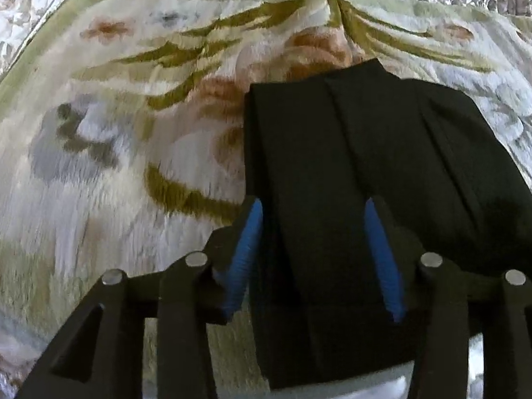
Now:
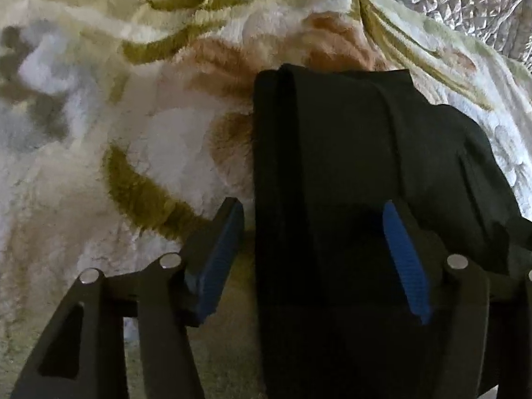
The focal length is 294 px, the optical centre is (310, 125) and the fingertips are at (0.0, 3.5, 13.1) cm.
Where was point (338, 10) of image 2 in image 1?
[315, 24]
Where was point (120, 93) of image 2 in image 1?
[150, 132]
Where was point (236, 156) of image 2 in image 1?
[233, 155]
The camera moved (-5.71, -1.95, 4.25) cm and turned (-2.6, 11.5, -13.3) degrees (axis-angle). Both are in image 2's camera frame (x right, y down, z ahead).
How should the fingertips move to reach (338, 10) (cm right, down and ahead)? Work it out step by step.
In image 1: (315, 24)
Lens distortion: small
Corrected for the turn = (315, 24) rotated by (2.6, -11.5, 13.3) degrees = (281, 5)
Shift in x = 281 − 338 = -57 px
Pixels from centre = 281 − 310 = -29 px
Depth = (focal length × move right − pixels from centre × move ahead) ÷ shift = (294 × (-5.71) − (-29) × 4.25) ÷ (-57) = (-1678.74 − (-123.25)) ÷ (-57) = -1555.49 ÷ (-57) = 27.3 cm
Right of the camera ≈ 2.7 cm
Down from the camera ≈ -11.3 cm
From the fingertips = (right, down, depth) − fingertips = (2.7, -11.3, 27.3) − (0.0, 3.5, 13.1) = (2.7, -14.8, 14.2) cm
Is that point where the fingertips would close? no
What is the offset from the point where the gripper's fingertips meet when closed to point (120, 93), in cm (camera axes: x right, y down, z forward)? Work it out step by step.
In image 1: (150, 132)
Lens distortion: significant, but it mostly cancels in the depth
Corrected for the turn = (150, 132) rotated by (2.6, -11.5, 13.3) degrees = (68, 69)
Shift in x = 68 − 120 = -52 px
Pixels from centre = 68 − 310 = -242 px
Depth = (focal length × move right − pixels from centre × move ahead) ÷ shift = (294 × (-5.71) − (-242) × 4.25) ÷ (-52) = (-1678.74 − (-1028.5)) ÷ (-52) = -650.24 ÷ (-52) = 12.5 cm
Right of the camera ≈ -9.6 cm
Down from the camera ≈ -1.6 cm
From the fingertips = (right, down, depth) − fingertips = (-9.6, -1.6, 12.5) − (0.0, 3.5, 13.1) = (-9.6, -5.1, -0.6) cm
Is that point where the fingertips would close? no
